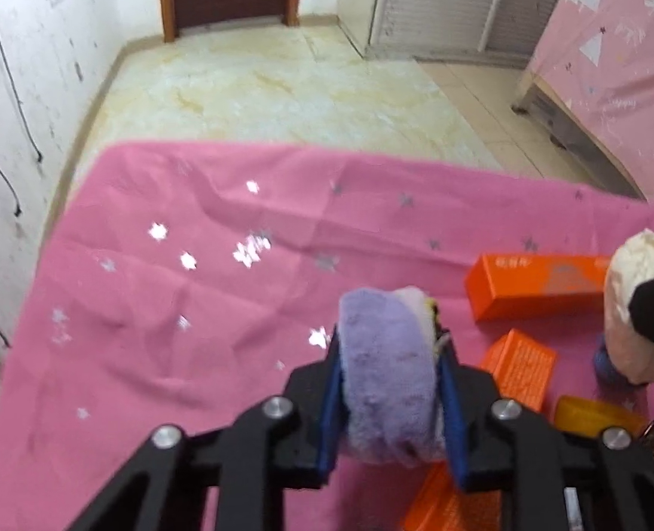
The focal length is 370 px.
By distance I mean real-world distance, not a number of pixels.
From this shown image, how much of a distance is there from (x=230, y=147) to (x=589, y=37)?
5.615 feet

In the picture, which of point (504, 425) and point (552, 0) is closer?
point (504, 425)

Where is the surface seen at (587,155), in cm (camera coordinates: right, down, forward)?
(122.6, -53.2, 138.2)

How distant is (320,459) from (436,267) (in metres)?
0.13

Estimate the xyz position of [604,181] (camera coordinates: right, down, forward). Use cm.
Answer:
(125.5, -38.8, 130.2)

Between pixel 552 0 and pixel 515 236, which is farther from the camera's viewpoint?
pixel 552 0

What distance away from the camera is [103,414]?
0.13 m

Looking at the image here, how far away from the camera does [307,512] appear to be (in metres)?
0.12

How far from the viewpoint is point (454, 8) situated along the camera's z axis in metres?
1.64

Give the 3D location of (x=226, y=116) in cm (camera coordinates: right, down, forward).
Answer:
(-46.1, -64.4, 149.0)

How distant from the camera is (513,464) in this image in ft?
0.20

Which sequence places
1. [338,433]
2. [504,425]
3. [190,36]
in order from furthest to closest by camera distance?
[190,36]
[338,433]
[504,425]

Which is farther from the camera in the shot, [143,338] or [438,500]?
[143,338]

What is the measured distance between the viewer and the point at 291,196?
200 mm

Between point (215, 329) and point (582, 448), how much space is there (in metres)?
0.14

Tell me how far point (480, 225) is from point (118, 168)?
0.760ft

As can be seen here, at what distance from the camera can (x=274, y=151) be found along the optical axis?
8.62 inches

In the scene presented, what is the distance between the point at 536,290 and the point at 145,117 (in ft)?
5.88

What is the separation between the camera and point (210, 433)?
77mm

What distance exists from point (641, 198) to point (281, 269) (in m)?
1.58

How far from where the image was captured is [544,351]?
5.18 inches

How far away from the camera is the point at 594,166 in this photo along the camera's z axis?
1.35 metres

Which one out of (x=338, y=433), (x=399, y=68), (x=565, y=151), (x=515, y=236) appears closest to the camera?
(x=338, y=433)
